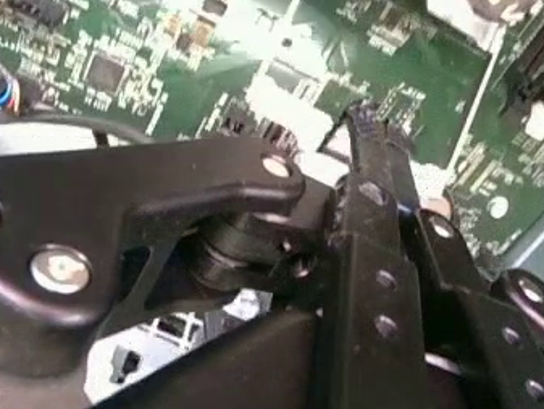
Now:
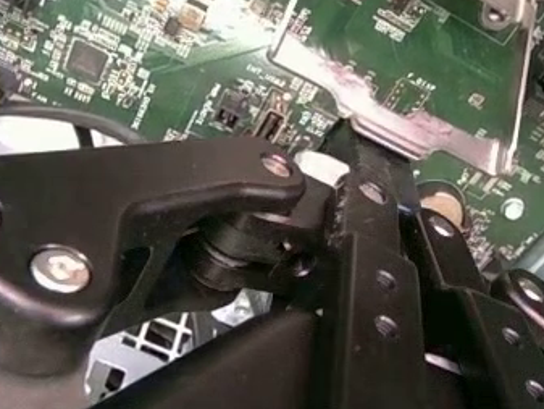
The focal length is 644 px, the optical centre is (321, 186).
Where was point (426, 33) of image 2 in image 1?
[416, 47]
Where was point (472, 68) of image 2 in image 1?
[458, 79]
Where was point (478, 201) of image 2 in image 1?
[466, 200]
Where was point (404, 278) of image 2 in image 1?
on the gripper
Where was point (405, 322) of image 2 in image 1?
on the gripper
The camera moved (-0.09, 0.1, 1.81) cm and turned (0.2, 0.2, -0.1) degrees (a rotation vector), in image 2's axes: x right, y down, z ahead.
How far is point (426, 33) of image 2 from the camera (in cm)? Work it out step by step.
In image 1: (416, 47)
Lens distortion: small
Without the rotation = (416, 47) rotated by (-0.2, -0.2, 0.1) degrees = (414, 50)
Shift in y = 50 - 33 = 17 px
Pixels from centre = 50 - 186 = -136 px
Depth = (focal length · move down - pixels from centre · move ahead) / shift = (644 · 0.1 - (-136) · 1.81) / 17 = (64.4 - (-246.16)) / 17 = 310.56 / 17 = 18.3 cm
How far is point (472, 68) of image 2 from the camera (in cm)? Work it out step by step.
In image 1: (458, 79)
Lens distortion: small
Without the rotation = (458, 79) rotated by (-0.2, -0.2, 0.1) degrees = (456, 82)
Shift in x = 456 - 472 = -16 px
Pixels from centre = 456 - 321 = 135 px
Depth = (focal length · move right - pixels from centre · move ahead) / shift = (644 · (-0.09) - 135 · 1.81) / (-16) = (-57.96 - 244.35) / (-16) = -302.31 / (-16) = 18.9 cm
